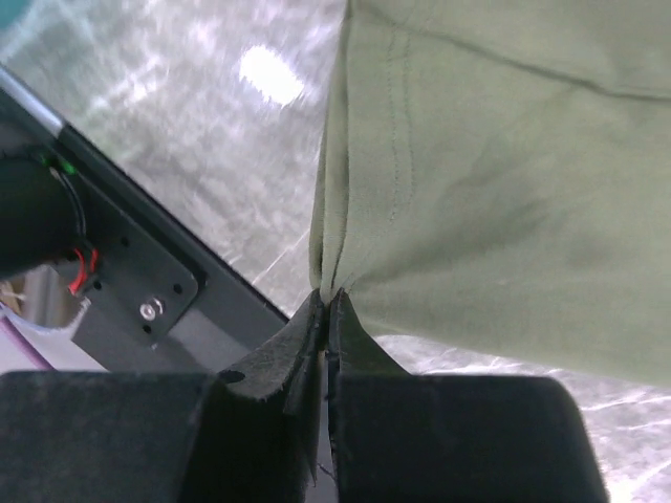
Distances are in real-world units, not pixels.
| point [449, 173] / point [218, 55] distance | 5.0 inches |
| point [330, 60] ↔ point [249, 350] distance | 6.8 inches |
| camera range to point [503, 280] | 8.6 inches |
